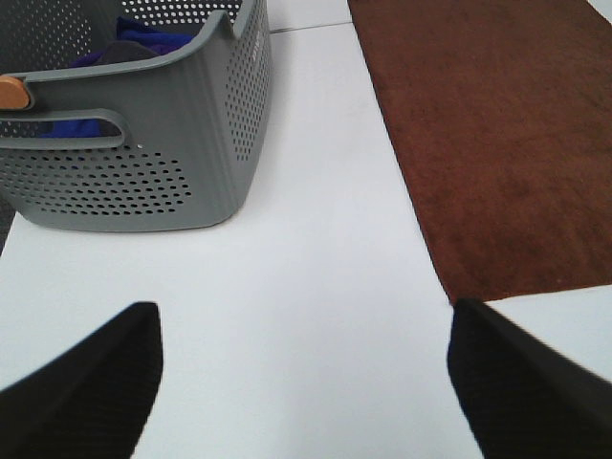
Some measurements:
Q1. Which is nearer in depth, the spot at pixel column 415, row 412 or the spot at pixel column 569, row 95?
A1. the spot at pixel column 415, row 412

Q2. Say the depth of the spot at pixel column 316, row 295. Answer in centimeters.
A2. 40.7 centimeters

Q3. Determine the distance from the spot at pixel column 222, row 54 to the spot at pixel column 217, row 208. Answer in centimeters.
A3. 14.1 centimeters

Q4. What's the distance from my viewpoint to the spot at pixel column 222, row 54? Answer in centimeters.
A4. 37.3 centimeters

